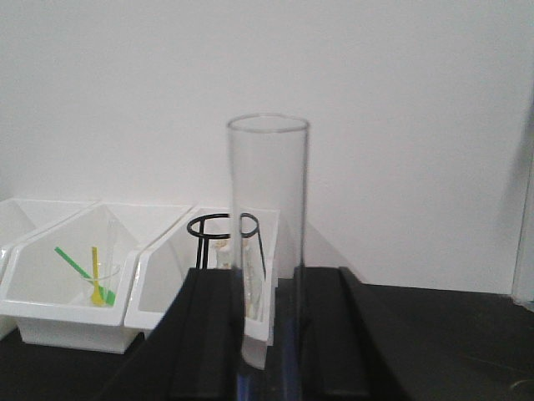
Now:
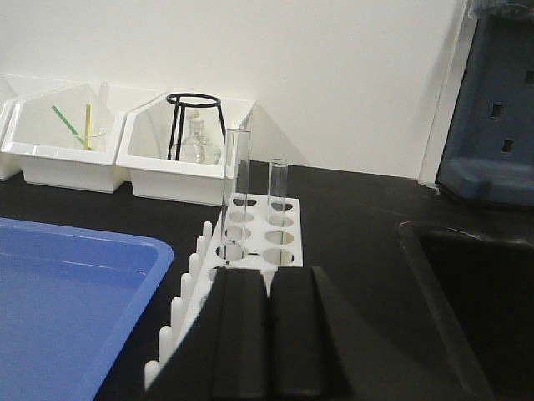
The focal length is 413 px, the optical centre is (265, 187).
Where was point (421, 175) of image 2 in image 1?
[515, 290]
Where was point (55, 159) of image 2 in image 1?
[53, 320]
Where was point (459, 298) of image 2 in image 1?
out of view
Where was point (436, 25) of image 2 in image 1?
[513, 109]
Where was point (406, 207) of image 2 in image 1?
[509, 351]
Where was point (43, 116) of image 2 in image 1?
[48, 257]
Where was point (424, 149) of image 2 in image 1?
[514, 257]
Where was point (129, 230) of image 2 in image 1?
out of view
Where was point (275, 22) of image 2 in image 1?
[312, 122]
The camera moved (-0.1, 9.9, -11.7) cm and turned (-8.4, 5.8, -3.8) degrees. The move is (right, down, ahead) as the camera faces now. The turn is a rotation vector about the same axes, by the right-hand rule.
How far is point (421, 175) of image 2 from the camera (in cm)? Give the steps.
In image 1: (515, 290)
Lens distortion: small
Without the rotation = (515, 290) rotated by (8.4, -5.8, 3.8) degrees = (451, 238)
Parallax in y = 238 - 175 = 63 px
Pixels from centre = 238 - 187 = 51 px
Depth = (focal length * move down - pixels from centre * move ahead) / parallax = (413 * 9.9 - 51 * (-11.7)) / 63 = (4088.7 - (-596.7)) / 63 = 4685.4 / 63 = 74.4 cm
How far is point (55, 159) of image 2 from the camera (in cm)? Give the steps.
In image 1: (53, 320)
Lens distortion: small
Without the rotation = (53, 320) rotated by (8.4, -5.8, 3.8) degrees = (-1, 246)
Parallax in y = 246 - 159 = 87 px
Pixels from centre = 246 - 187 = 59 px
Depth = (focal length * move down - pixels from centre * move ahead) / parallax = (413 * 9.9 - 59 * (-11.7)) / 87 = (4088.7 - (-690.3)) / 87 = 4779 / 87 = 54.9 cm
